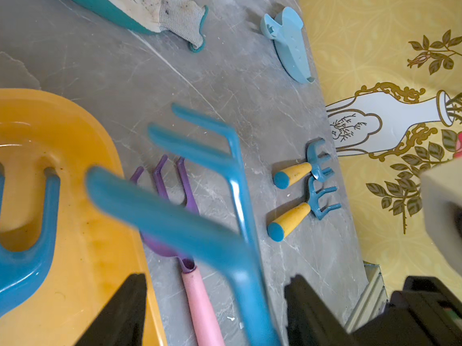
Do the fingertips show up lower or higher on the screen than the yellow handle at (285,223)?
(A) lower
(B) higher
A

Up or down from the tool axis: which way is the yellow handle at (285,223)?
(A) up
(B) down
B

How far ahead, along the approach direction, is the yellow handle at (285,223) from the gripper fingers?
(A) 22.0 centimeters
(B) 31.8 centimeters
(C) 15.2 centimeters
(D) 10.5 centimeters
A

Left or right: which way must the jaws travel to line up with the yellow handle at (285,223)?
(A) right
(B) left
A

